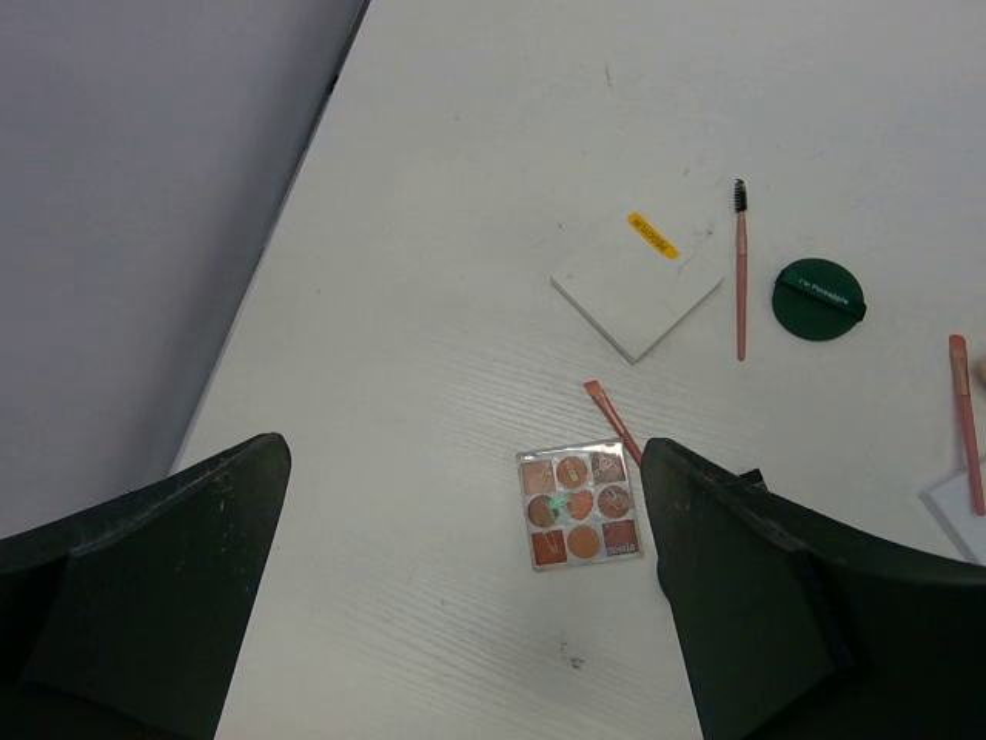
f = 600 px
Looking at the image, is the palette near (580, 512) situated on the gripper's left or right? Right
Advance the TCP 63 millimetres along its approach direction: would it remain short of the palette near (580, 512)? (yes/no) Yes
